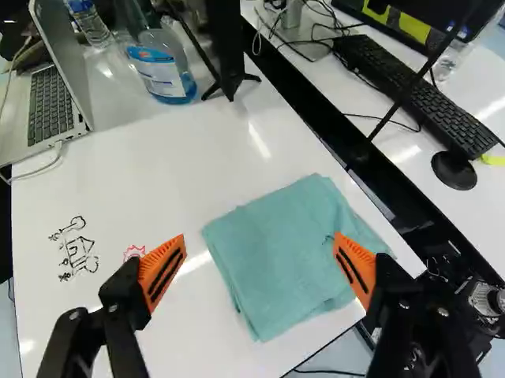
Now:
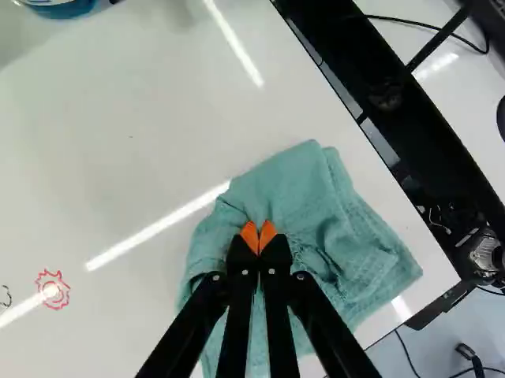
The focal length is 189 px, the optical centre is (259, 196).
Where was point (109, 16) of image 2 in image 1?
[199, 107]
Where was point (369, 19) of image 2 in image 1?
[345, 115]
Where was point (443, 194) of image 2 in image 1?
[409, 216]
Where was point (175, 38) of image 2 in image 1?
[237, 120]
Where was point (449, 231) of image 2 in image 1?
[446, 280]
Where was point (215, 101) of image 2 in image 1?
[258, 152]
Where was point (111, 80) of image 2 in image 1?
[198, 138]
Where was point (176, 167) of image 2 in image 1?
[232, 185]
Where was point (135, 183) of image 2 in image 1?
[205, 193]
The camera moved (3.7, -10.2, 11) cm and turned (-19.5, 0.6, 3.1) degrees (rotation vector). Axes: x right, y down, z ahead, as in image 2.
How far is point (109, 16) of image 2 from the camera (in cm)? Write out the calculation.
Same point in image 1: (199, 107)
Lens distortion: too large to triangulate
Estimated depth ≈ 23.5 cm
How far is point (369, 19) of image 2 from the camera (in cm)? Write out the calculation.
Same point in image 1: (345, 115)
Lens distortion: too large to triangulate
Estimated depth ≈ 23.0 cm
